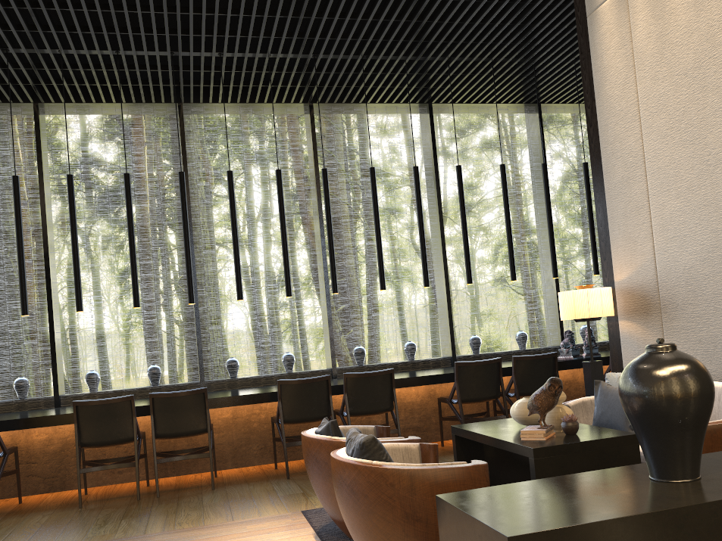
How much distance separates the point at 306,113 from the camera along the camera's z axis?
826 centimetres

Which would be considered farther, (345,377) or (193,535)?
(345,377)

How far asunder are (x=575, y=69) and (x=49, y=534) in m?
6.84

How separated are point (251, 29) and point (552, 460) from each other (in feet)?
15.2

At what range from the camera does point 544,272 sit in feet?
28.3

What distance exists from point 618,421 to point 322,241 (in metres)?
4.58

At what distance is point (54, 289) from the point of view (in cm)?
726

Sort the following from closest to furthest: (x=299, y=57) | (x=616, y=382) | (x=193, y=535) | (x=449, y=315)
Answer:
(x=193, y=535) → (x=616, y=382) → (x=299, y=57) → (x=449, y=315)

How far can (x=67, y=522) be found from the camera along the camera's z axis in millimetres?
4639

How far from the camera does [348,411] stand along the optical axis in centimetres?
573

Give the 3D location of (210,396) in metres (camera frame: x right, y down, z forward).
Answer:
(-1.41, 1.18, 6.23)

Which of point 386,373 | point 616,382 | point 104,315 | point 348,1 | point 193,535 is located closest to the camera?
point 193,535

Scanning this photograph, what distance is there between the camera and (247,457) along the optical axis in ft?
20.4

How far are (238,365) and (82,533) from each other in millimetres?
3355

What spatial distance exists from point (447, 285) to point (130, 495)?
14.5ft

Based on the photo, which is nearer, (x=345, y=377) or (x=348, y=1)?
(x=345, y=377)

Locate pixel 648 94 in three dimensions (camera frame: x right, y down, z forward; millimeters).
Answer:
(1924, -1175, 4559)

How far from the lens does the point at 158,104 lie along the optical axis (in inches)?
301

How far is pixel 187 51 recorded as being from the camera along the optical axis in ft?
21.6

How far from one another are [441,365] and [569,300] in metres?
3.52

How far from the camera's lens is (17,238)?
6.02 m

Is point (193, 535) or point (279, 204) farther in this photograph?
point (279, 204)

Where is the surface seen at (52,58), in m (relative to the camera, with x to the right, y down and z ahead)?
(-2.84, -1.94, 6.32)
